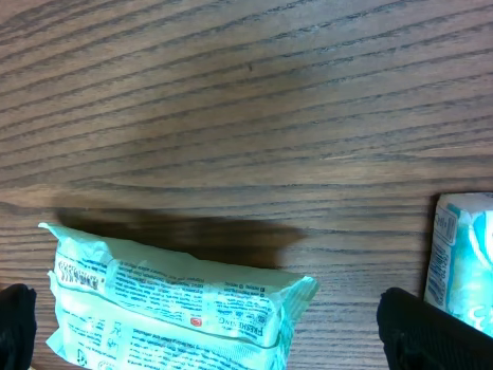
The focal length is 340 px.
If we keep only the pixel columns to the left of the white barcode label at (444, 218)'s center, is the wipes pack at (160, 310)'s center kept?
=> yes
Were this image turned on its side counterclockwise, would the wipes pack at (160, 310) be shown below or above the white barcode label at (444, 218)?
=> below
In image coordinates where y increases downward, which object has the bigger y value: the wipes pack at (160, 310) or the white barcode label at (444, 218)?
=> the wipes pack
